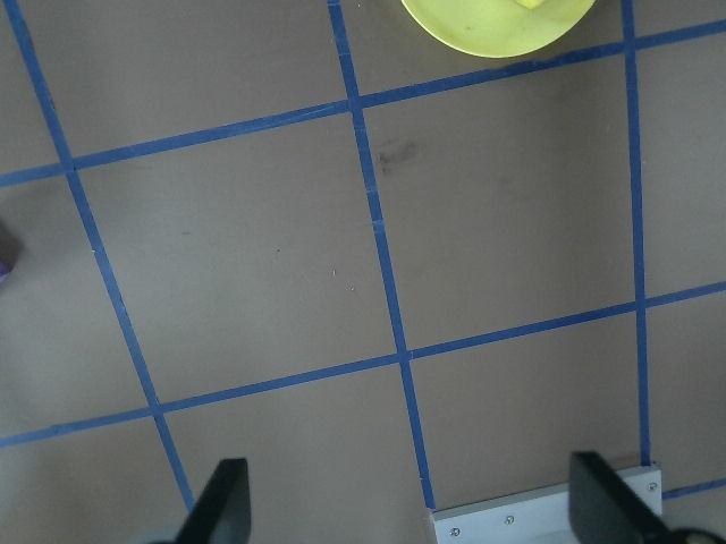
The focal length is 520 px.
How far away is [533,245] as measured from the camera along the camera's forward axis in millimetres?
486

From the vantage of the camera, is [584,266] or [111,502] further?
[111,502]

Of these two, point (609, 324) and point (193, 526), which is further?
point (609, 324)

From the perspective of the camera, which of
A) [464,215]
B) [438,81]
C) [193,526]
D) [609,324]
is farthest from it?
[609,324]

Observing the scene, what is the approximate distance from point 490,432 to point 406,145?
0.31m

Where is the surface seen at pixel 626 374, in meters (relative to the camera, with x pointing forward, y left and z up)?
(0.536, -0.265, -0.106)

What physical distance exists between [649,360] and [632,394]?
0.04 meters

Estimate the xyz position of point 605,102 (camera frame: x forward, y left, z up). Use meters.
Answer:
(0.452, -0.205, 0.146)

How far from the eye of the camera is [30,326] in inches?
18.58

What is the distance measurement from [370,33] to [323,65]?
0.04 metres

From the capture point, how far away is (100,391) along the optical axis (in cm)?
49.6

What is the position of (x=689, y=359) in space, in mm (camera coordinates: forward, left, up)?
(537, -330, -91)

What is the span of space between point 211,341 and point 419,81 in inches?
11.71

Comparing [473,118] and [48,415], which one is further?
[48,415]

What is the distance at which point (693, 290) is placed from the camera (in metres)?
0.51

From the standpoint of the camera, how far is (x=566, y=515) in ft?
1.88

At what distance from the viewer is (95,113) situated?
42.3 centimetres

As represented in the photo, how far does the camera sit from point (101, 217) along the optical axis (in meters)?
0.45

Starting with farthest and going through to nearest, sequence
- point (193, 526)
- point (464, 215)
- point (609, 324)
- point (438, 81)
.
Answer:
1. point (609, 324)
2. point (464, 215)
3. point (438, 81)
4. point (193, 526)

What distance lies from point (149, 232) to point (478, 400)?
1.154 feet

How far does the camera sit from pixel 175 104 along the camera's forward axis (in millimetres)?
425

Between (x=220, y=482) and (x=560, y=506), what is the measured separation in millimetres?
543

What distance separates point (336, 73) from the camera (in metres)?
0.43
